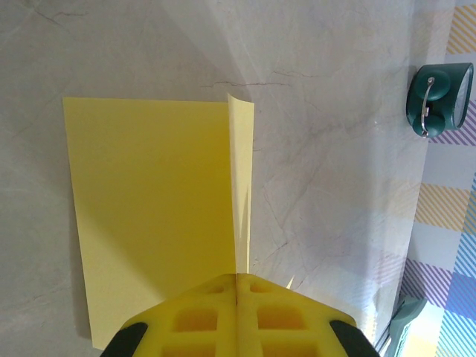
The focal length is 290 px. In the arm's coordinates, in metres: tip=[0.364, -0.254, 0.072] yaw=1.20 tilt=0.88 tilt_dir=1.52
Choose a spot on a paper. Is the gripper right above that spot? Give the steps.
Paper: at (151, 160)
Going straight down, the gripper lands at: (150, 247)
Gap right in the image ≈ 0.002 m
Gap up in the image ≈ 0.038 m
Image right, in the arm's axes = (cos(yaw), sin(yaw)) = (cos(1.20), sin(1.20)) = (0.362, 0.932)
Image up, in the arm's axes = (-sin(yaw), cos(yaw)) = (-0.932, 0.362)
Move = gap right × image right + gap up × image up = 0.002 × (0.362, 0.932) + 0.038 × (-0.932, 0.362) = (-0.035, 0.016) m
New position = tip + move = (0.364, -0.254) + (-0.035, 0.016) = (0.329, -0.238) m
Distance to move = √((-0.035)² + 0.016²) = 0.038 m
Lined up (within 0.02 m)? 0.038 ≥ 0.02, so no
